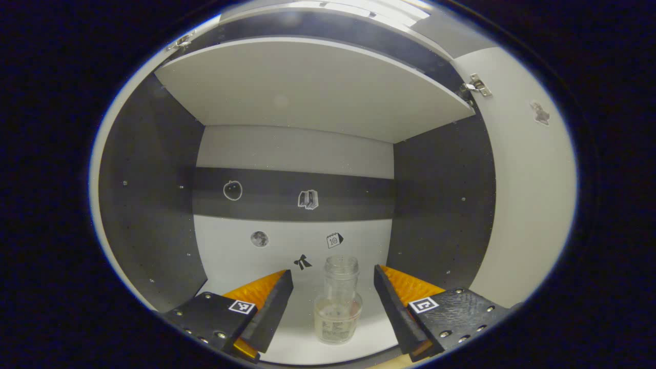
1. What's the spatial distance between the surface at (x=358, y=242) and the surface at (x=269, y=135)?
36.0 centimetres.
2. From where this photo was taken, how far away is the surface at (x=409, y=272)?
31.8 centimetres.
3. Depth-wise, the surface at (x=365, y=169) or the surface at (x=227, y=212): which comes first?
The surface at (x=227, y=212).
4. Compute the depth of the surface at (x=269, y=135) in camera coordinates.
33.7 centimetres.
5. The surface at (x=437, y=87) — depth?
15.5 centimetres.
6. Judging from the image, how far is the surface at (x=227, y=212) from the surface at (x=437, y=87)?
47.2 centimetres.
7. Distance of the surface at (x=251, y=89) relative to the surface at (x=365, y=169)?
31.8 centimetres.
